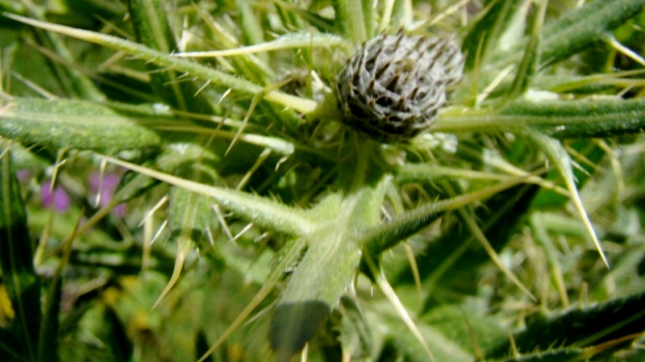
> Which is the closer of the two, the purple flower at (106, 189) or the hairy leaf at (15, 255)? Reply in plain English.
Looking at the purple flower at (106, 189) and the hairy leaf at (15, 255), what sits nearer the lens is the hairy leaf.
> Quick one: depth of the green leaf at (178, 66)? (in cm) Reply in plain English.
From the viewpoint of this photo, the green leaf at (178, 66) is 14.8 cm away.
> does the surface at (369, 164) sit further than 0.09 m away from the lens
Yes
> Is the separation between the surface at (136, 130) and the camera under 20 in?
Yes
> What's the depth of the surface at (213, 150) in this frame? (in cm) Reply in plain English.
The surface at (213, 150) is at a depth of 18.3 cm.
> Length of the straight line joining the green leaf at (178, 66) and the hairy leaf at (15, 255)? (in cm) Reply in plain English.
Going straight from the green leaf at (178, 66) to the hairy leaf at (15, 255) covers 8.3 cm.
